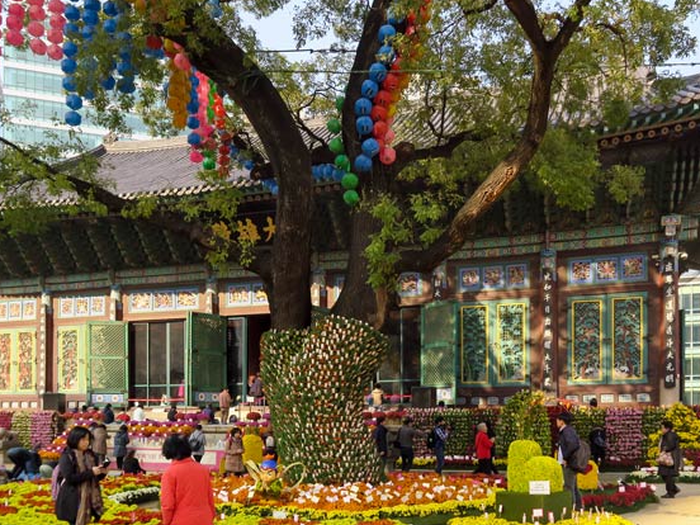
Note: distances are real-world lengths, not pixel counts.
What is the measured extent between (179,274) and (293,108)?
10.3 metres

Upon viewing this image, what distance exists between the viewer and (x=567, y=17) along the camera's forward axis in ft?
44.6

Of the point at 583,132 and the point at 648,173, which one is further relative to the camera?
the point at 648,173

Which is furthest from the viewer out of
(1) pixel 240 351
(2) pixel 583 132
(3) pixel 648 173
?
(1) pixel 240 351

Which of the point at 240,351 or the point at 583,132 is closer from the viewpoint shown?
the point at 583,132

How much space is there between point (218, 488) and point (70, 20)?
7.06m

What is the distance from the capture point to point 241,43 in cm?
1618

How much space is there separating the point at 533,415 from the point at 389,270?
6577 millimetres

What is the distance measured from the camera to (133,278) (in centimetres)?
2870

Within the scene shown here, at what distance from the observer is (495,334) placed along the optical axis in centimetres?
2371

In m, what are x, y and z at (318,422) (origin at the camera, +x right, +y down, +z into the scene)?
(-0.45, 2.31, 15.61)

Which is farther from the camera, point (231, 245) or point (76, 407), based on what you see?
point (76, 407)

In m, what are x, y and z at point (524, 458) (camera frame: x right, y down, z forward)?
(2.08, 2.34, 13.00)

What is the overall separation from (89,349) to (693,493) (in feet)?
51.8

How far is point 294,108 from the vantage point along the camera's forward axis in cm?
1881

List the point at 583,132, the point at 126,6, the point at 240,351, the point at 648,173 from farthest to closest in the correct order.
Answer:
the point at 240,351
the point at 648,173
the point at 583,132
the point at 126,6

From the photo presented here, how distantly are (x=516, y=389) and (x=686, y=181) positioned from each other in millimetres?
5562

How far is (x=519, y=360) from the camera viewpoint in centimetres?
2335

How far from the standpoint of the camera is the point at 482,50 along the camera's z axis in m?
16.5

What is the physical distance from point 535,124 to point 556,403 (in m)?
9.47

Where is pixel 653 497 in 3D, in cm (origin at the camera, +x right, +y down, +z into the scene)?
(457, 354, 1643)

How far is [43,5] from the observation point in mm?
14844

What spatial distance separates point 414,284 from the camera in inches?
983
